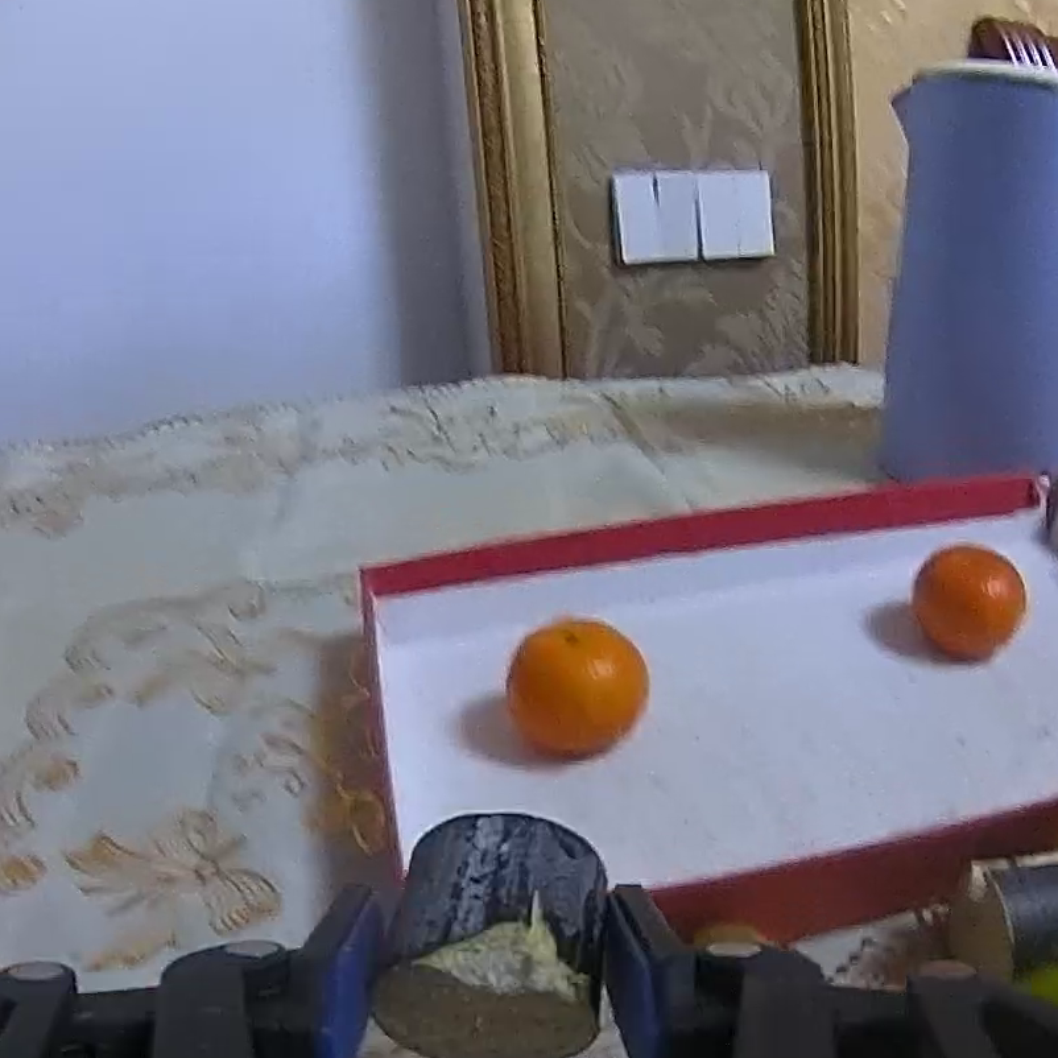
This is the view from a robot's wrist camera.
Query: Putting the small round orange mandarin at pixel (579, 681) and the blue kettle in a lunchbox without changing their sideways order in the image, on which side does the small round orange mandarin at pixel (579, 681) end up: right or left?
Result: Left
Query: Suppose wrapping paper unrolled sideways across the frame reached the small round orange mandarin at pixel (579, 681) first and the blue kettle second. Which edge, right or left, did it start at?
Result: Left
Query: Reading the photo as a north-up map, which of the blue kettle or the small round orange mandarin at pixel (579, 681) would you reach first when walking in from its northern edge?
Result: The blue kettle
